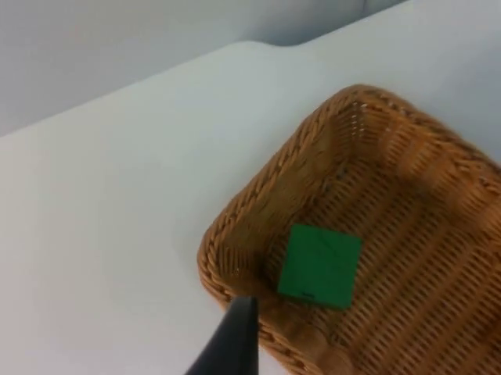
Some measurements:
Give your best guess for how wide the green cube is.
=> About 4.6 centimeters
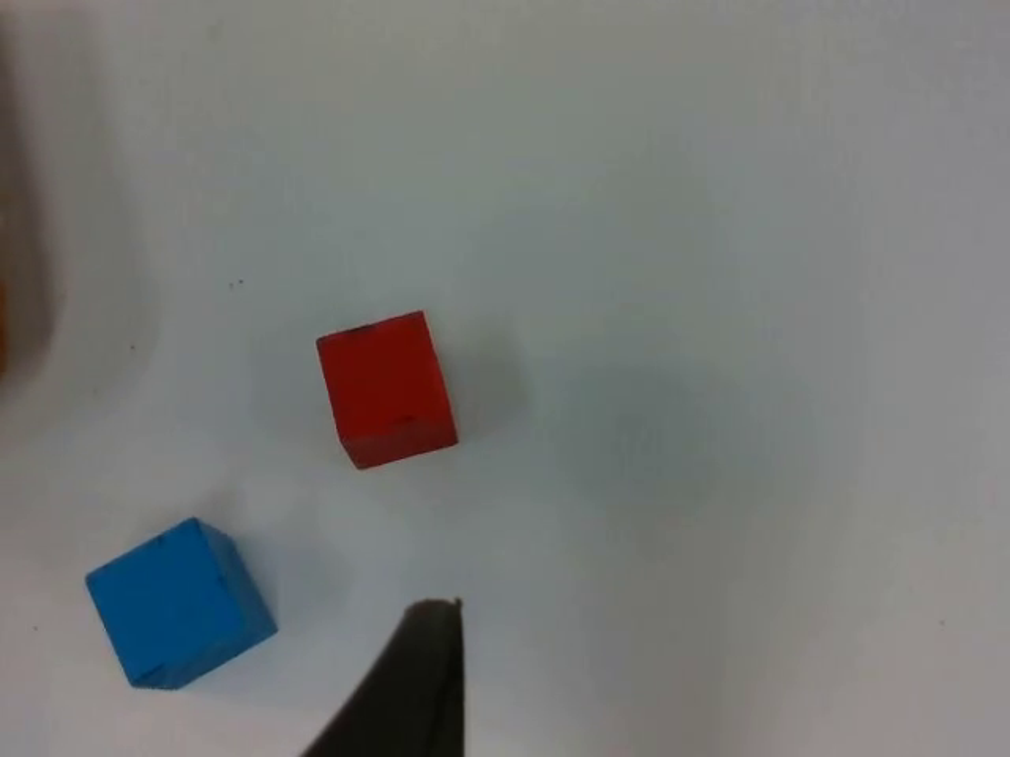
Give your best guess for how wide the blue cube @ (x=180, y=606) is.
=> About 5.9 centimeters
